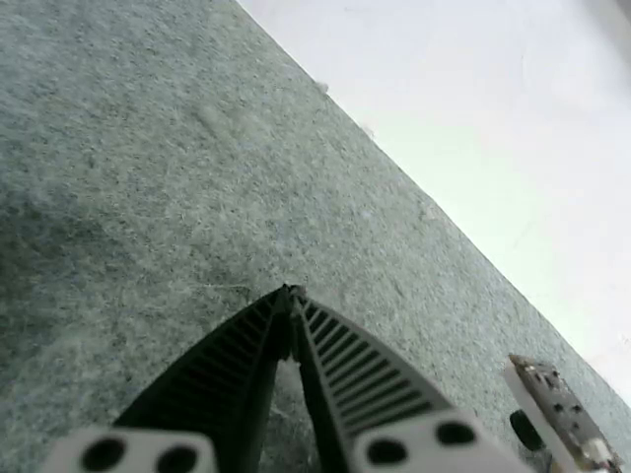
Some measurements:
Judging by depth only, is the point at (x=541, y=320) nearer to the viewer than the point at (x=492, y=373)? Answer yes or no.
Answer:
no
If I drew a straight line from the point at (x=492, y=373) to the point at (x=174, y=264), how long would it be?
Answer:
~29.4 cm
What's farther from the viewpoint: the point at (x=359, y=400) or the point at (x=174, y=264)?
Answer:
the point at (x=174, y=264)
